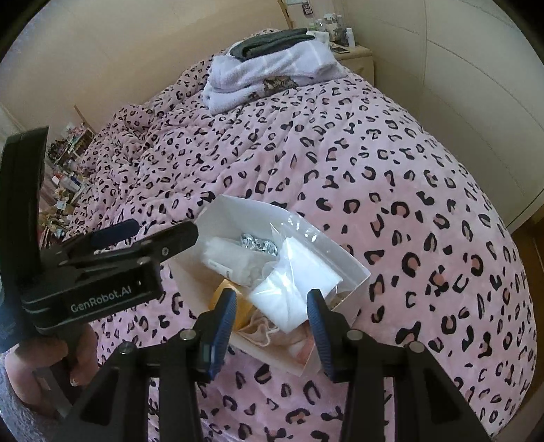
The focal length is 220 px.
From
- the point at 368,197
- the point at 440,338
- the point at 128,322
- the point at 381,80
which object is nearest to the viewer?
the point at 440,338

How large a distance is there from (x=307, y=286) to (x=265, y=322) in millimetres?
76

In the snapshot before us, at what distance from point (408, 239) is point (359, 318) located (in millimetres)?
152

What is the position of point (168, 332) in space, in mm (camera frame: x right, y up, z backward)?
(-214, -224, -359)

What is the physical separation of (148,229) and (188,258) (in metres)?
0.31

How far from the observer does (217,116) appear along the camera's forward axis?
690mm

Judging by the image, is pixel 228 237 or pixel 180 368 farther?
pixel 228 237

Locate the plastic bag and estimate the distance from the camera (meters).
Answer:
(296, 275), 0.183 meters

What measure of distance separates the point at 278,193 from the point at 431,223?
0.989 ft

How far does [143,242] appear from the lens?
0.11 metres

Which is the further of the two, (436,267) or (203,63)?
(203,63)

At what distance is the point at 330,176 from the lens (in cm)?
42.5

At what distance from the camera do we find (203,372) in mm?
64

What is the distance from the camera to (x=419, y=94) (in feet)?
2.71

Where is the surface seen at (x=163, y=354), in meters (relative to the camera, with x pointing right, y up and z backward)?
(-0.044, -0.053, -0.066)

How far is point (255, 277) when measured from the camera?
8.78 inches

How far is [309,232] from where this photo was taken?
0.19 metres

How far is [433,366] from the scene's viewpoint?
2.02 inches
